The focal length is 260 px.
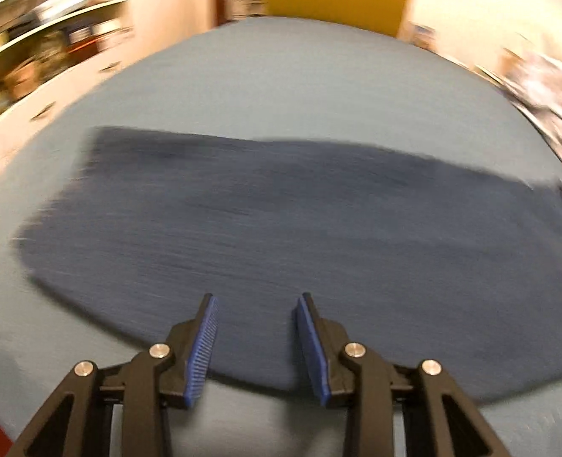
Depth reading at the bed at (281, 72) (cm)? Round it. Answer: I'd say 35 centimeters.
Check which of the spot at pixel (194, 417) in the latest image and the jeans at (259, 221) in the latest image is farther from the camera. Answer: Looks like the jeans at (259, 221) in the latest image.
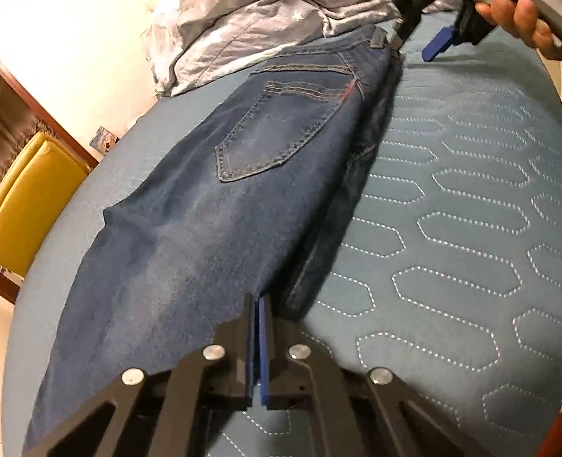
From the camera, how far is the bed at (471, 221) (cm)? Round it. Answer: Depth: 11 centimeters.
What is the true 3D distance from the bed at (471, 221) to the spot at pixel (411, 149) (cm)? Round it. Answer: They're about 7 centimeters apart.
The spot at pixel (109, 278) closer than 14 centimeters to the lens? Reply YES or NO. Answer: NO
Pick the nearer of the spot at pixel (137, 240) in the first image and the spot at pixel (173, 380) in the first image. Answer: The closer one is the spot at pixel (173, 380) in the first image.
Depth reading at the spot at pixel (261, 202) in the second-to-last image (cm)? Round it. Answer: I'd estimate 17 centimeters.
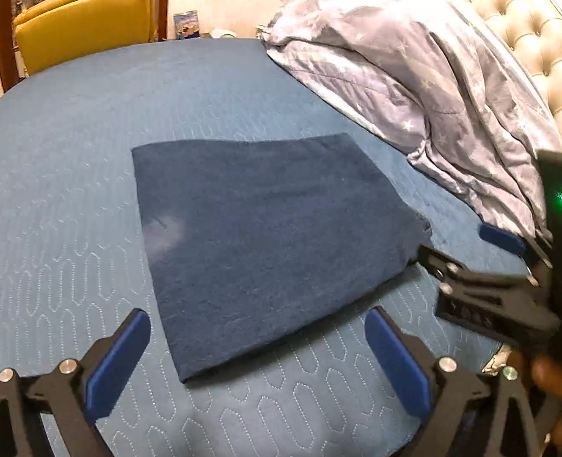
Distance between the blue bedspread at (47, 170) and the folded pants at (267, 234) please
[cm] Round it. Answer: It comes to 41 centimeters.
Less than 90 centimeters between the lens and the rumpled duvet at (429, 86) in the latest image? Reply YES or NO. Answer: YES
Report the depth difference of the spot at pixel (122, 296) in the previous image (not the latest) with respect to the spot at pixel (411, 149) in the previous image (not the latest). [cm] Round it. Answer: Close to 3 centimeters.
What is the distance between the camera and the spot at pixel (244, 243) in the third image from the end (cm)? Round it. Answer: It's 15 centimeters away.
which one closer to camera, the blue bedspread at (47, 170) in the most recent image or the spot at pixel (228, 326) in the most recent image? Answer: Going with the spot at pixel (228, 326) in the most recent image.
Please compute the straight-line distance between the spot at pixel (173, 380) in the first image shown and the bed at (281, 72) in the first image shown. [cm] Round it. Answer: Around 41 centimeters, point to point.
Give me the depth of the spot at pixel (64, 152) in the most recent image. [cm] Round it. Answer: 35 centimeters from the camera.
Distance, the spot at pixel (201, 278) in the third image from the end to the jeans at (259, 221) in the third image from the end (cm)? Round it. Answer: ~5 centimeters
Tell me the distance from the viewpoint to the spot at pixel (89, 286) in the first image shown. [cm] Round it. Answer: The camera is 12 centimeters from the spot at pixel (89, 286) in the first image shown.
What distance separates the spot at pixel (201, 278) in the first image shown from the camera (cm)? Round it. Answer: About 13 centimeters.
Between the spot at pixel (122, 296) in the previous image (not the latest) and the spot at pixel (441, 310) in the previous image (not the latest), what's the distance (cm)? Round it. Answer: About 23 centimeters.
